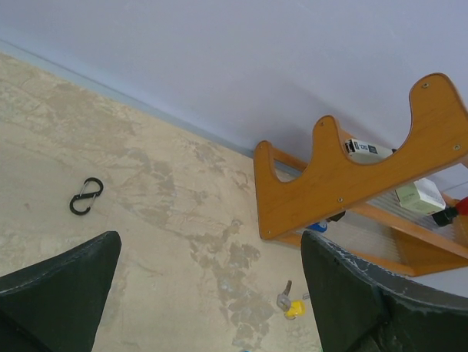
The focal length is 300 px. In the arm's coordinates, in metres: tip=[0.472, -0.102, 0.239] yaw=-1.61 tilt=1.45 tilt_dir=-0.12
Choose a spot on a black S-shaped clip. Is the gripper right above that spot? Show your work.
Black S-shaped clip: pixel (86, 196)
Going straight down, the gripper lands at: (88, 313)
Error right in the picture ≈ -0.034 m
Error up in the picture ≈ 0.122 m
Picture right, in the arm's axes = (cos(yaw), sin(yaw)) = (cos(-1.61), sin(-1.61)) = (-0.039, -0.999)
Picture up, in the arm's axes = (-sin(yaw), cos(yaw)) = (0.999, -0.039)
Move = error right × picture right + error up × picture up = -0.034 × (-0.039, -0.999) + 0.122 × (0.999, -0.039) = (0.123, 0.029) m
New position = tip + move = (0.472, -0.102) + (0.123, 0.029) = (0.595, -0.073) m
Distance to move = √(0.123² + 0.029²) = 0.126 m
Lined up (within 0.02 m)? 0.126 ≥ 0.02, so no
